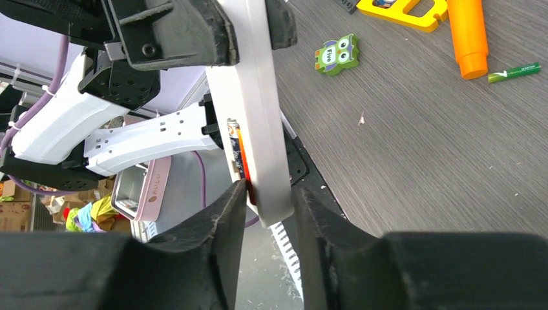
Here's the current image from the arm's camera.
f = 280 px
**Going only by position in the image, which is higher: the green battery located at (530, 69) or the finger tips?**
The green battery located at (530, 69)

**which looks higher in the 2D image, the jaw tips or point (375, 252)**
The jaw tips

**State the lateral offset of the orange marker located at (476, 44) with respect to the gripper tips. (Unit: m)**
Right by 0.227 m

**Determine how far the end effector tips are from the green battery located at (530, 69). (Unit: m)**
0.321 m

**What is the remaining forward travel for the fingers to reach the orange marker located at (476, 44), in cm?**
21.0 cm

